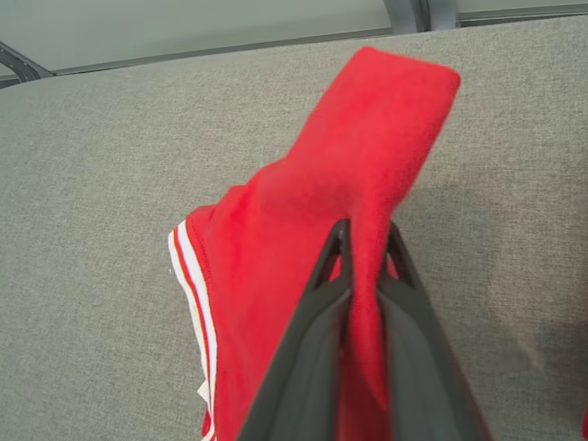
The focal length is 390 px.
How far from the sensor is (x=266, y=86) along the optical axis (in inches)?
12.19

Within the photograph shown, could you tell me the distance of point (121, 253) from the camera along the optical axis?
31.6cm

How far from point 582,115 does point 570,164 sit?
32mm

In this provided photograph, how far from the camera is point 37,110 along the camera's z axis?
442mm

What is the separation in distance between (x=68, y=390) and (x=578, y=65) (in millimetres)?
405

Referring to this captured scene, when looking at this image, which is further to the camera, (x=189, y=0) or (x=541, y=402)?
(x=189, y=0)

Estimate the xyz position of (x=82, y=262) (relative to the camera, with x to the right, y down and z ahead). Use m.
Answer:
(-0.165, 0.032, 0.334)

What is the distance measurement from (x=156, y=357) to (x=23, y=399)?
13.6 cm

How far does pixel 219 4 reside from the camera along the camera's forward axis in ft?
2.141

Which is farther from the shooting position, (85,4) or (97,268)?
(85,4)

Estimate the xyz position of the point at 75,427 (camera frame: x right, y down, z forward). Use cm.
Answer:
(-15.0, 14.3, 29.7)

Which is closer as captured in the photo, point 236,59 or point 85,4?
point 236,59

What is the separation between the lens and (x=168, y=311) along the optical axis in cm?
28.1

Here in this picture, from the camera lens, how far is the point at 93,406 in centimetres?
29.3

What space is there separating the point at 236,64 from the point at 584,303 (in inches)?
12.04

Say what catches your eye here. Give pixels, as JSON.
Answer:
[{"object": "garment", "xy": [317, 215]}]

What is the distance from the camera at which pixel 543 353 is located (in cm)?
17.7

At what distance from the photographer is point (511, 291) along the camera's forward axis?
0.625 feet
